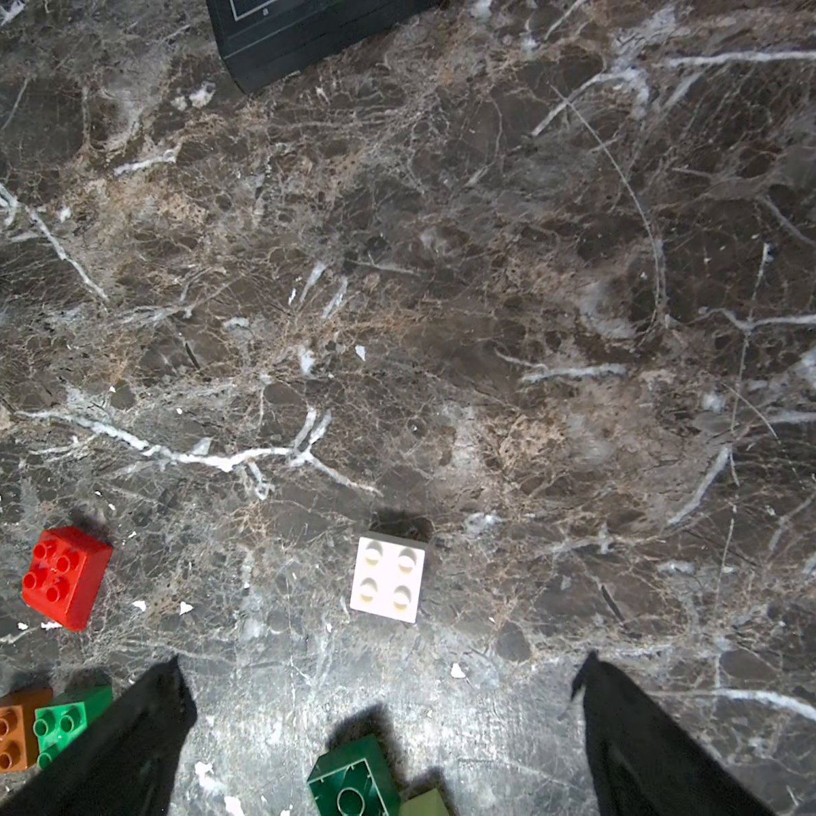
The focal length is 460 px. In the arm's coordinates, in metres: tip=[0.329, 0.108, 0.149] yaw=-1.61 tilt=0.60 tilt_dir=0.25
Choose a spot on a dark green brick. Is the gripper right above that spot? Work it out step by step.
Dark green brick: at (351, 777)
Where the gripper would land: (433, 559)
Error right in the picture ≈ -0.038 m
Error up in the picture ≈ -0.093 m
Picture right, in the arm's axes = (cos(yaw), sin(yaw)) = (cos(-1.61), sin(-1.61)) = (-0.039, -0.999)
Picture up, in the arm's axes = (-sin(yaw), cos(yaw)) = (0.999, -0.039)
Move = error right × picture right + error up × picture up = -0.038 × (-0.039, -0.999) + (-0.093) × (0.999, -0.039) = (-0.091, 0.042) m
New position = tip + move = (0.329, 0.108) + (-0.091, 0.042) = (0.238, 0.150) m
Length of the move = √((-0.091)² + 0.042²) = 0.100 m
Lined up (within 0.02 m)? 0.100 ≥ 0.02, so no
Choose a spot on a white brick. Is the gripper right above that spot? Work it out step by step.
White brick: at (389, 579)
Where the gripper would land: (433, 559)
Error right in the picture ≈ -0.020 m
Error up in the picture ≈ -0.006 m
Picture right, in the arm's axes = (cos(yaw), sin(yaw)) = (cos(-1.61), sin(-1.61)) = (-0.039, -0.999)
Picture up, in the arm's axes = (-sin(yaw), cos(yaw)) = (0.999, -0.039)
Move = error right × picture right + error up × picture up = -0.020 × (-0.039, -0.999) + (-0.006) × (0.999, -0.039) = (-0.005, 0.020) m
New position = tip + move = (0.329, 0.108) + (-0.005, 0.020) = (0.324, 0.128) m
Length of the move = √((-0.005)² + 0.020²) = 0.021 m
Lined up (within 0.02 m)? 0.021 ≥ 0.02, so no
